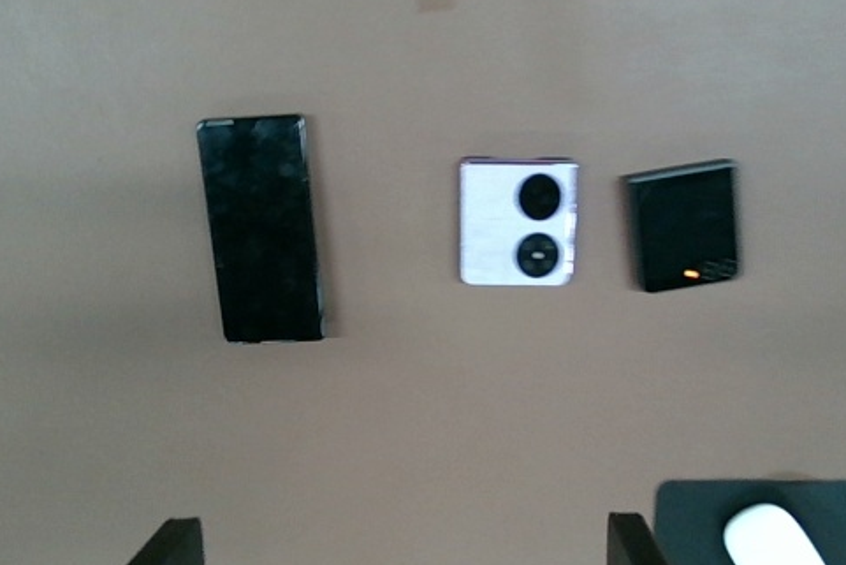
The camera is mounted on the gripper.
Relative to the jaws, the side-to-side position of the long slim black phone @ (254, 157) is 12.2 centimetres left.
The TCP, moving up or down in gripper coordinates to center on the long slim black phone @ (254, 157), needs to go 11.1 centimetres up.
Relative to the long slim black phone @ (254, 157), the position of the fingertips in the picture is lower.
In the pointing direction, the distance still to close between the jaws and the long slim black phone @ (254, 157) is 29.9 centimetres.
